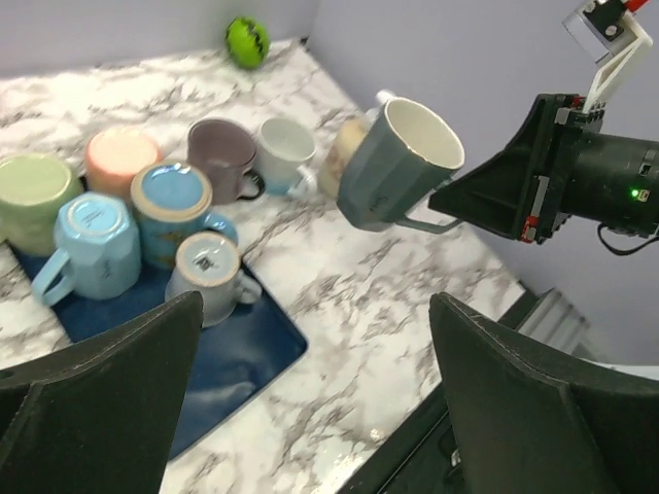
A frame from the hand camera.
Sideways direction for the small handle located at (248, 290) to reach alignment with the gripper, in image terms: right.
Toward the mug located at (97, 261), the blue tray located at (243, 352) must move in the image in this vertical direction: up.
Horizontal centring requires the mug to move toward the right.
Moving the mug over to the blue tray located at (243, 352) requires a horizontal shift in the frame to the right.
